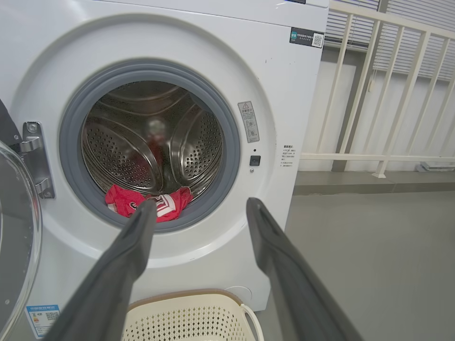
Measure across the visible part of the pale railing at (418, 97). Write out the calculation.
True span ≈ 85.5 cm
Opposite edges: (406, 161), (432, 26)
Span in pixels = √((432 − 406)² + (161 − 26)²) = 137 px
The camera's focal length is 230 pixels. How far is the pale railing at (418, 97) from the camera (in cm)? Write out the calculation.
Depth = focal length × true span / span in pixels = 230 × 85.5 / 137 = 143.5 cm
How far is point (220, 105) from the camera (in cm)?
42.4
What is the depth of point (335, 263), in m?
0.903
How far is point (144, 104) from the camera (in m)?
0.721
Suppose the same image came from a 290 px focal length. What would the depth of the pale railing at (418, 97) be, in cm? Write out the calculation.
Depth = focal length × true span / span in pixels = 290 × 85.5 / 137 = 181.0 cm
